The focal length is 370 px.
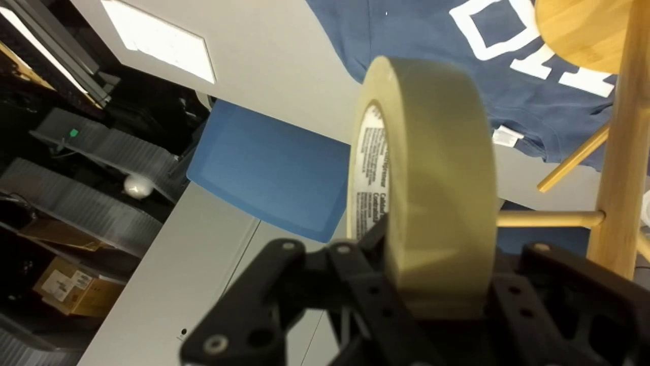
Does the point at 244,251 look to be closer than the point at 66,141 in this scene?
Yes

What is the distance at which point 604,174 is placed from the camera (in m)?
0.24

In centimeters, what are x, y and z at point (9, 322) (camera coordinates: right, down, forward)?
(-156.0, 67.8, 183.8)

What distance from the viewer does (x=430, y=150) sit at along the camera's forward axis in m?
0.10

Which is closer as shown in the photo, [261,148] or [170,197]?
[261,148]

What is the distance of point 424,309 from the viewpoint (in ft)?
0.34

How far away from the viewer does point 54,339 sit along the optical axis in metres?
1.88

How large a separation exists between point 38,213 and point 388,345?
256.6 centimetres

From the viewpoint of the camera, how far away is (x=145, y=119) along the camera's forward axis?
6.832ft

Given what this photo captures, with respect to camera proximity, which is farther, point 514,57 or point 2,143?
point 2,143

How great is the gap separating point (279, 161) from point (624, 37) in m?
0.85

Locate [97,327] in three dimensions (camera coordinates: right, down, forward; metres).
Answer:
(-1.297, 0.810, 2.106)

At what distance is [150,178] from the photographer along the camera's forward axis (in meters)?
2.01

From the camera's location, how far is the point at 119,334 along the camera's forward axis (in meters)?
1.77

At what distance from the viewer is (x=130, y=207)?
203.3cm

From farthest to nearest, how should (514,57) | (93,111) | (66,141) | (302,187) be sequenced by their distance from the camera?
(66,141)
(93,111)
(302,187)
(514,57)

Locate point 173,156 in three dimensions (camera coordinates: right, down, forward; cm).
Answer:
(-86.3, -15.6, 209.5)

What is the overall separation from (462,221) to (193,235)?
76.05 inches

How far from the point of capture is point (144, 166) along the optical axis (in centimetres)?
202.3

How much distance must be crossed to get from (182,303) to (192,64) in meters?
1.40

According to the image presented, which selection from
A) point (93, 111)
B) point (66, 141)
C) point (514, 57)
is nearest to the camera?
point (514, 57)

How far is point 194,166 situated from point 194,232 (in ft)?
2.94

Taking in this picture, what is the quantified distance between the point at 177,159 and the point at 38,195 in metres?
0.74
